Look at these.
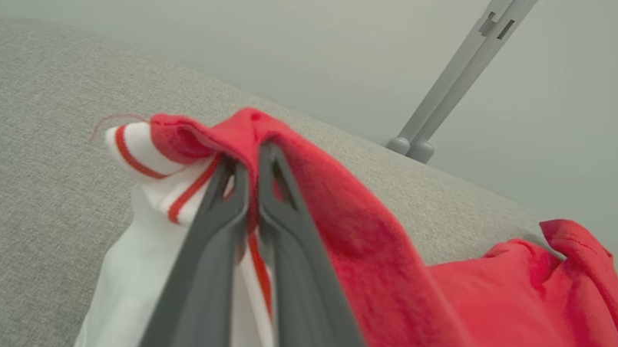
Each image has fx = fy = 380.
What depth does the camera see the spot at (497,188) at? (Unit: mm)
835 mm

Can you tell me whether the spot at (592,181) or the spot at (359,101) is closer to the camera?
the spot at (359,101)

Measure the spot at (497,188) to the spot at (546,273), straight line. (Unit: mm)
543 mm

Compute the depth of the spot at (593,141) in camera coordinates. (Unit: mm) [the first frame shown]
761 mm

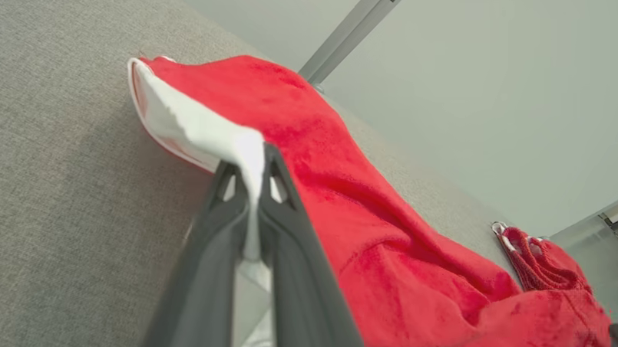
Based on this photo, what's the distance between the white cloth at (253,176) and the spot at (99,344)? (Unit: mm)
119 mm

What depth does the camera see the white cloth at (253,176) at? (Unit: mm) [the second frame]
85 mm

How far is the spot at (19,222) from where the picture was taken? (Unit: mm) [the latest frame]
145 mm

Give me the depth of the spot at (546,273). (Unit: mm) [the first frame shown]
330 mm

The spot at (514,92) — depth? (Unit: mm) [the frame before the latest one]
703 mm

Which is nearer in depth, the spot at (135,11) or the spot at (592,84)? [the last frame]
the spot at (135,11)

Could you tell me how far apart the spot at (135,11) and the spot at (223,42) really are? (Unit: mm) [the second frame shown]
102 mm

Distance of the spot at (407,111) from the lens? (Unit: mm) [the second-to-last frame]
717 mm

